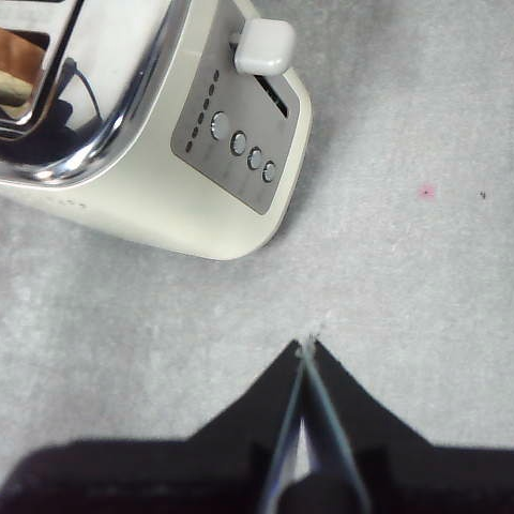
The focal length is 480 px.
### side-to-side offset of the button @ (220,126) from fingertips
1.9 in left

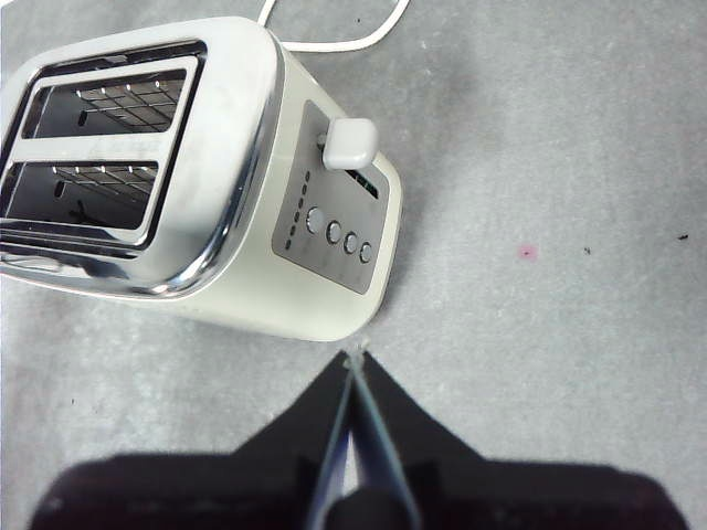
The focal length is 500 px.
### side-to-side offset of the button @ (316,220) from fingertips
1.0 in left

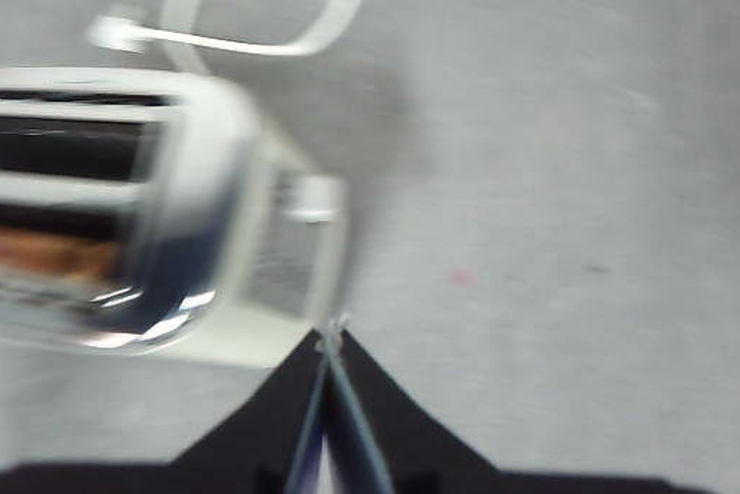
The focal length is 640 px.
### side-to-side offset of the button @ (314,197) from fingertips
0.5 in left

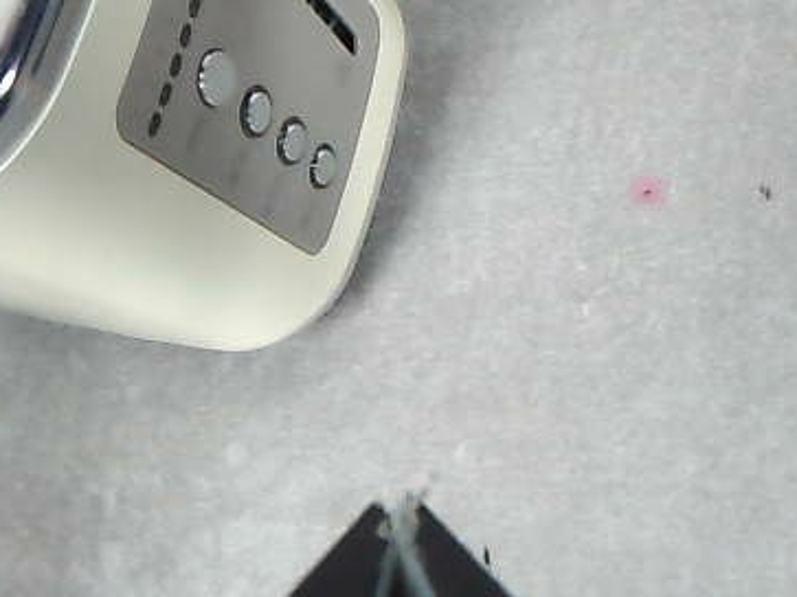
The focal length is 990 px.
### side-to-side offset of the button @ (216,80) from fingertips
2.0 in left

